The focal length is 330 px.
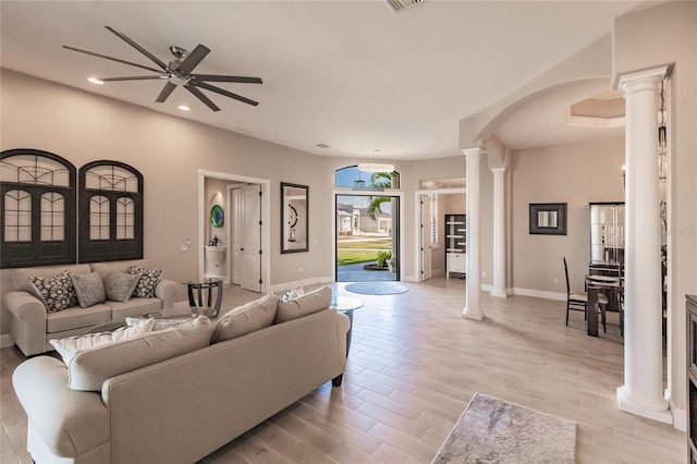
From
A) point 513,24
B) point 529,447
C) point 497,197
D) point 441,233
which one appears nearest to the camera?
point 529,447

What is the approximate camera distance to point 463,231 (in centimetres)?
955

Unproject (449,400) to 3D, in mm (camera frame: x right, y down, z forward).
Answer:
(844, 1410, 2746)

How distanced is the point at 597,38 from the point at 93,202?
6015 mm

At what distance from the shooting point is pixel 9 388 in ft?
9.31

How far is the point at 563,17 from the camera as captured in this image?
2686 millimetres

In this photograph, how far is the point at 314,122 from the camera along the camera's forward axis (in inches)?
216

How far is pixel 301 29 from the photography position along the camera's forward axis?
2.89 metres

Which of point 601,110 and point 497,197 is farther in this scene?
point 497,197

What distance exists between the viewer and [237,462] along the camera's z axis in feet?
6.59

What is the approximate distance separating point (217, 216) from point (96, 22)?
5754mm

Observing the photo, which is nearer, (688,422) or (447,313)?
(688,422)

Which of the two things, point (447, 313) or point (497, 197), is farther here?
point (497, 197)

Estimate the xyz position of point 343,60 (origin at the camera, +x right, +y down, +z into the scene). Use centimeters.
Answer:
(-5, -178, 340)

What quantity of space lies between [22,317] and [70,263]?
110 centimetres

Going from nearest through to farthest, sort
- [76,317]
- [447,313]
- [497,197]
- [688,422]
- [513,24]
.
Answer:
[688,422], [513,24], [76,317], [447,313], [497,197]

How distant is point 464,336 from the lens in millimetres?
4328

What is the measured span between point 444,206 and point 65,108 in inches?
344

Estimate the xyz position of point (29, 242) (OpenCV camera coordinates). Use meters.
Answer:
(-3.79, 0.12, 3.89)

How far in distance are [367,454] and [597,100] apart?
6.38 meters

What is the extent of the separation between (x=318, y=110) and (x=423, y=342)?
11.7 ft

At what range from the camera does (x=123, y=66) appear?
3.60 m

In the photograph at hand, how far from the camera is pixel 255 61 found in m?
3.45
